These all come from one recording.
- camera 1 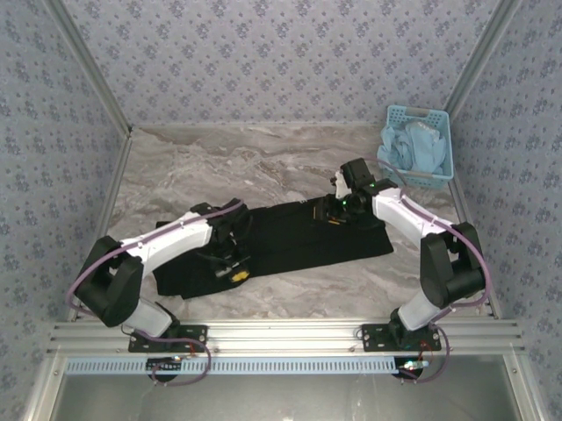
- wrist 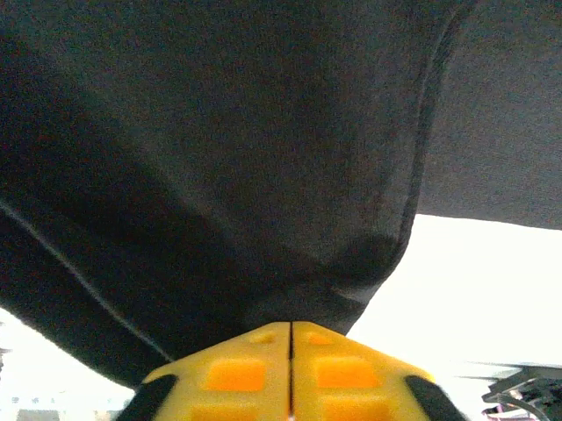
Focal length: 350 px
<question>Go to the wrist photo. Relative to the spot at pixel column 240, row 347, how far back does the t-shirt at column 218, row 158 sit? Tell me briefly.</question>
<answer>By about 1.1 inches.</answer>
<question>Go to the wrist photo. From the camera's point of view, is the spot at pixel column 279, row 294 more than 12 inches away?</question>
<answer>Nope</answer>
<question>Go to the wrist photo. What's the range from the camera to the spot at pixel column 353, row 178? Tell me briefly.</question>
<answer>4.3 inches, roughly.</answer>
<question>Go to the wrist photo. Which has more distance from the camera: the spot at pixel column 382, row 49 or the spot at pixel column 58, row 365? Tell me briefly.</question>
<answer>the spot at pixel column 58, row 365</answer>
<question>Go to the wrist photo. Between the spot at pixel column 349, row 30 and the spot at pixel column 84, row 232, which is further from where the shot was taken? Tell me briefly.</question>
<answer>the spot at pixel column 84, row 232</answer>
